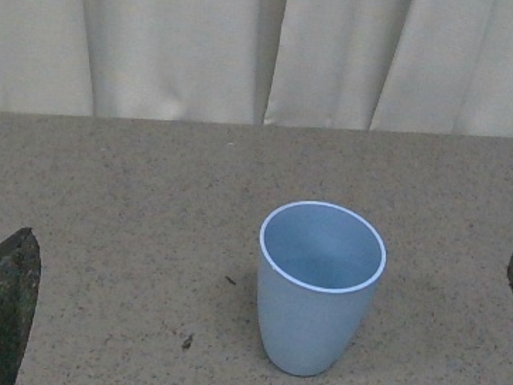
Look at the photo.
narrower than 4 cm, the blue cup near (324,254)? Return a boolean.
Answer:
false
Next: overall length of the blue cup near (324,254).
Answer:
11.3 cm
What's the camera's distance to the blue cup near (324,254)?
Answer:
40.0 cm
